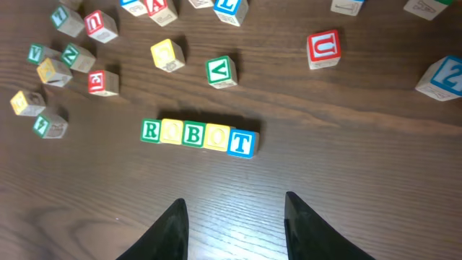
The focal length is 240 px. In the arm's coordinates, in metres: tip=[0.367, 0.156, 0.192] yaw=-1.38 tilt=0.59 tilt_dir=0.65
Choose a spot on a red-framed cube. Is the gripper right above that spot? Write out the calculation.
Red-framed cube: pixel (103, 79)
Spot straight below the gripper: (276, 172)
Offset right in the image ≈ -0.235 m
Offset up in the image ≈ 0.125 m
Image right, in the arm's axes = (cos(yaw), sin(yaw)) = (cos(-1.38), sin(-1.38)) = (0.190, -0.982)
Image up, in the arm's axes = (-sin(yaw), cos(yaw)) = (0.982, 0.190)
Move = offset right * image right + offset up * image up = -0.235 * (0.190, -0.982) + 0.125 * (0.982, 0.190) = (0.078, 0.255) m
New position = tip + move = (0.367, 0.156) + (0.078, 0.255) = (0.445, 0.411) m
Distance to move = sqrt(0.078^2 + 0.255^2) = 0.267 m
Lined up (within 0.02 m)? 0.267 >= 0.02, so no
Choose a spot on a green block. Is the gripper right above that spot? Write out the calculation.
Green block: pixel (195, 127)
Spot straight below the gripper: (276, 172)
Offset right in the image ≈ -0.094 m
Offset up in the image ≈ 0.054 m
Image right, in the arm's axes = (cos(yaw), sin(yaw)) = (cos(-1.38), sin(-1.38)) = (0.190, -0.982)
Image up, in the arm's axes = (-sin(yaw), cos(yaw)) = (0.982, 0.190)
Move = offset right * image right + offset up * image up = -0.094 * (0.190, -0.982) + 0.054 * (0.982, 0.190) = (0.035, 0.103) m
New position = tip + move = (0.367, 0.156) + (0.035, 0.103) = (0.402, 0.259) m
Distance to move = sqrt(0.035^2 + 0.103^2) = 0.109 m
Lined up (within 0.02 m)? 0.109 >= 0.02, so no
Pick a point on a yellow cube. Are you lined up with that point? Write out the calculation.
Yellow cube: pixel (166, 50)
Spot straight below the gripper: (276, 172)
Offset right in the image ≈ -0.133 m
Offset up in the image ≈ 0.153 m
Image right, in the arm's axes = (cos(yaw), sin(yaw)) = (cos(-1.38), sin(-1.38)) = (0.190, -0.982)
Image up, in the arm's axes = (-sin(yaw), cos(yaw)) = (0.982, 0.190)
Move = offset right * image right + offset up * image up = -0.133 * (0.190, -0.982) + 0.153 * (0.982, 0.190) = (0.125, 0.160) m
New position = tip + move = (0.367, 0.156) + (0.125, 0.160) = (0.492, 0.316) m
Distance to move = sqrt(0.125^2 + 0.160^2) = 0.203 m
Lined up (within 0.02 m)? 0.203 >= 0.02, so no
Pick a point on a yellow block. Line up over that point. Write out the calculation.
Yellow block: pixel (172, 126)
Spot straight below the gripper: (276, 172)
Offset right in the image ≈ -0.125 m
Offset up in the image ≈ 0.057 m
Image right, in the arm's axes = (cos(yaw), sin(yaw)) = (cos(-1.38), sin(-1.38)) = (0.190, -0.982)
Image up, in the arm's axes = (-sin(yaw), cos(yaw)) = (0.982, 0.190)
Move = offset right * image right + offset up * image up = -0.125 * (0.190, -0.982) + 0.057 * (0.982, 0.190) = (0.032, 0.134) m
New position = tip + move = (0.367, 0.156) + (0.032, 0.134) = (0.399, 0.290) m
Distance to move = sqrt(0.032^2 + 0.134^2) = 0.138 m
Lined up already (within 0.02 m)? 0.138 >= 0.02, so no
